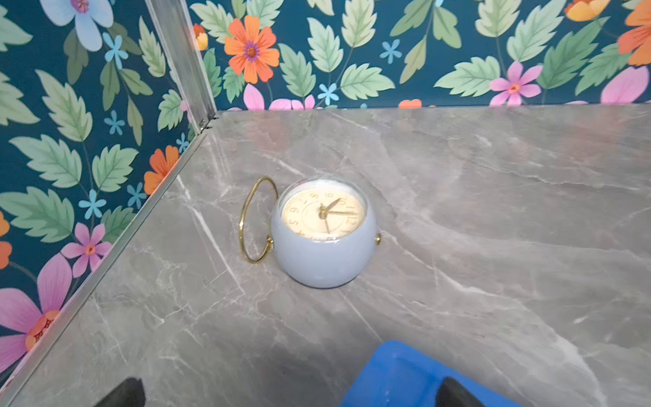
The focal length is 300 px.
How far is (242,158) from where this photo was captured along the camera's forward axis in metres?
0.38

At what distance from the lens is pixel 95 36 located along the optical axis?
0.33 m

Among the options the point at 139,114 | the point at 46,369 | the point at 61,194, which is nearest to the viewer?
the point at 46,369

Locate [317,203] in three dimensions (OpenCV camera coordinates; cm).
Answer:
(-0.9, 0.1, 24.4)

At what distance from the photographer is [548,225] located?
28.1 cm

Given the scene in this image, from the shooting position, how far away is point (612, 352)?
0.20 m

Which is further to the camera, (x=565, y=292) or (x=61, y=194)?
(x=61, y=194)

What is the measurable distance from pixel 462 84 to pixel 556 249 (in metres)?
0.27

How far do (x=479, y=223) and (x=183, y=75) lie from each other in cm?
46.0

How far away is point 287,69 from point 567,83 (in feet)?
1.24

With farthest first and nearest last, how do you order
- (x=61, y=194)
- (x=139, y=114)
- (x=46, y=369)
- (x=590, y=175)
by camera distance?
(x=139, y=114) > (x=590, y=175) > (x=61, y=194) > (x=46, y=369)

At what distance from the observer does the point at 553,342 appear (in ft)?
0.68

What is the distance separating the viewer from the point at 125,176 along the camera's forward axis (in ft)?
1.21

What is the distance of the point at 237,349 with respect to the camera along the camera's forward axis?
0.21 m

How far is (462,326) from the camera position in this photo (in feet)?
0.71

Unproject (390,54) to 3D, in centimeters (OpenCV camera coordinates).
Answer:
(8.6, -19.0, 43.7)

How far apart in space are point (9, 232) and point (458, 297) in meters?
0.40

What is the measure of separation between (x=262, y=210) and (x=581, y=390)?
0.27 meters

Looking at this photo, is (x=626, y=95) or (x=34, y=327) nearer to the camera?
(x=34, y=327)

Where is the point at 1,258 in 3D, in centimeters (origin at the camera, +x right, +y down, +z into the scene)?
(-29.5, 4.6, 23.3)

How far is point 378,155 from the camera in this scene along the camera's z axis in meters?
0.37

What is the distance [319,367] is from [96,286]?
8.70 inches
